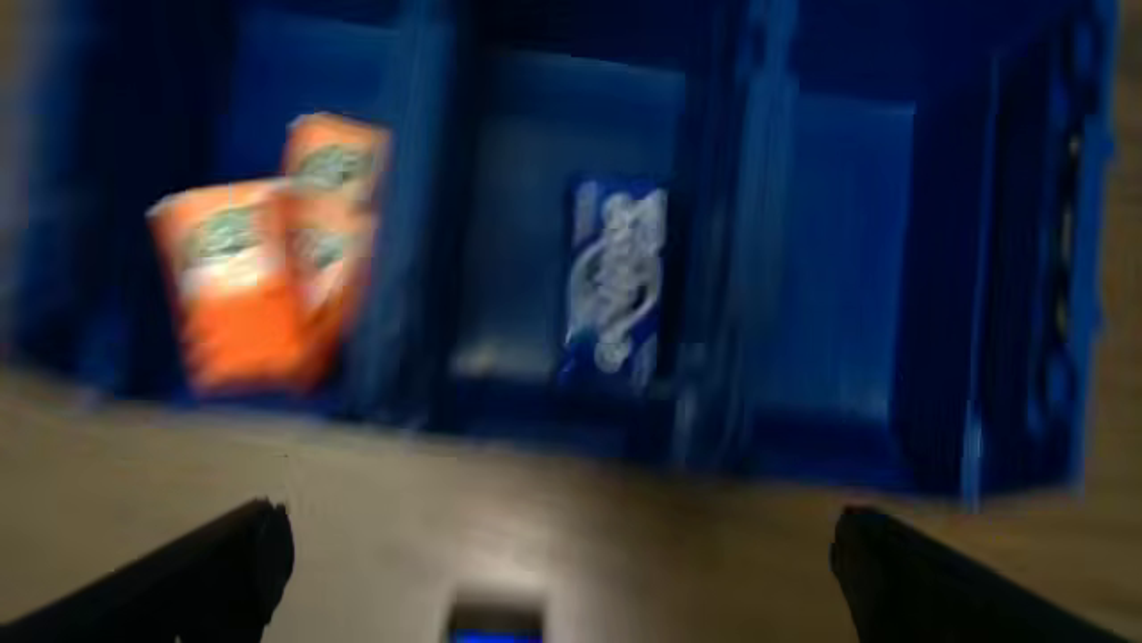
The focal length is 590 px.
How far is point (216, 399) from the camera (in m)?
0.20
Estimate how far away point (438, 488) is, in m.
0.23
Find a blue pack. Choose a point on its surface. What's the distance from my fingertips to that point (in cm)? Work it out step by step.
Where the fingertips would meet: pixel (569, 507), depth ≈ 9.9 cm
Blue pack: pixel (616, 268), depth ≈ 21.4 cm
Forward = object depth - fingertip depth = 21.4 - 9.9 = 11.5 cm
Right of the fingertips ≈ 1.7 cm
Down from the fingertips ≈ -5.2 cm
Total distance = sqrt(forward^2 + right^2 + down^2) = sqrt(11.5^2 + 1.7^2 + (-5.2)^2) = 12.7 cm
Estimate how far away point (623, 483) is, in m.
0.24
